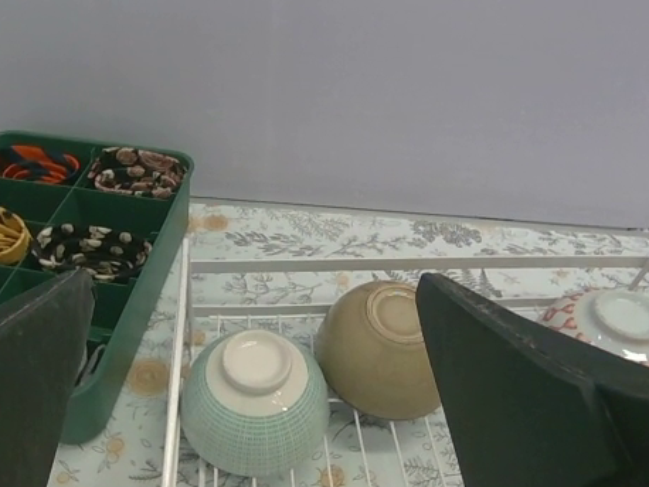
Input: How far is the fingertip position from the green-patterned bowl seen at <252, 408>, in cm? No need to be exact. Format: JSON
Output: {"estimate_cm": 24}
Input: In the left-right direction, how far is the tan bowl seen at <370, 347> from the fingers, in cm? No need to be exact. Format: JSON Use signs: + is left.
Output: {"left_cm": -8}
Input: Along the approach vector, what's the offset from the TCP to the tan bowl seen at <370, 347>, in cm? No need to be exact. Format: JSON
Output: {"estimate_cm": 10}
